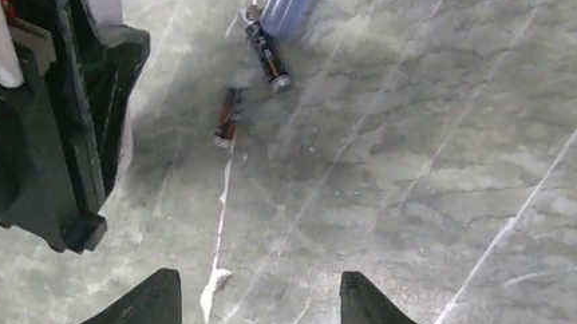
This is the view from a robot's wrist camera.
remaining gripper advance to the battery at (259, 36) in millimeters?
149

